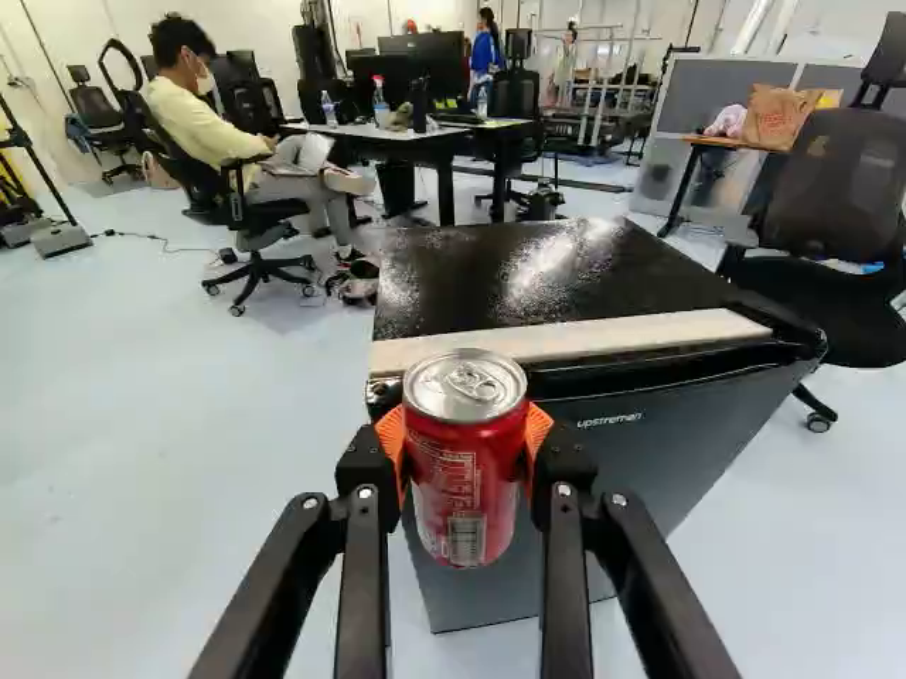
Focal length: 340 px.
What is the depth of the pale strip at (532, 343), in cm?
36.9
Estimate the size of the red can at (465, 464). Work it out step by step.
Real size ≈ 11.1 cm
Edges: (465, 350), (465, 567)
Apparent size = 567 - 350 = 217 px
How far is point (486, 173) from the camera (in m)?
4.52
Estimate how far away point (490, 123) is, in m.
1.95
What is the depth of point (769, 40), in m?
2.65
